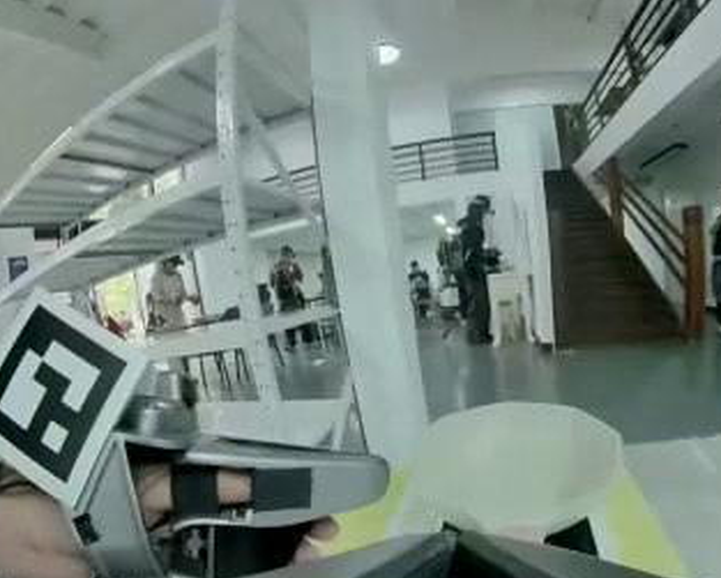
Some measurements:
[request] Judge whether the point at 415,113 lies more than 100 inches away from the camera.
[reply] yes
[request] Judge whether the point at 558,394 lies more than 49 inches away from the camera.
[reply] yes
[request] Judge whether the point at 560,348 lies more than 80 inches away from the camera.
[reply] yes
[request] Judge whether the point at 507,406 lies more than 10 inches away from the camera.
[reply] yes
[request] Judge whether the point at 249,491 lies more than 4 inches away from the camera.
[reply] yes
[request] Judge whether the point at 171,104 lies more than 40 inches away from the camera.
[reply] yes
